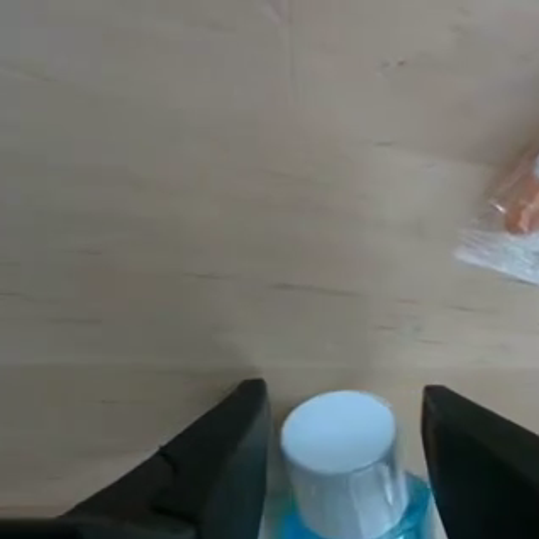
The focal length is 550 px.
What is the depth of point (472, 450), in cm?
8.2
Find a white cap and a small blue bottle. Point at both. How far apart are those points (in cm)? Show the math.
White cap: at (338, 433), depth ≈ 10.2 cm
Small blue bottle: at (356, 531), depth ≈ 10.3 cm
Difference across the image ≈ 1.9 cm
Depth difference = 10.3 - 10.2 = 0.1 cm
Straight-line distance = sqrt(difference across the image^2 + depth difference^2) = sqrt(1.9^2 + 0.1^2) = 1.9 cm
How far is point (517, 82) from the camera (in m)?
0.09
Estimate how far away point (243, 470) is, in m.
0.08
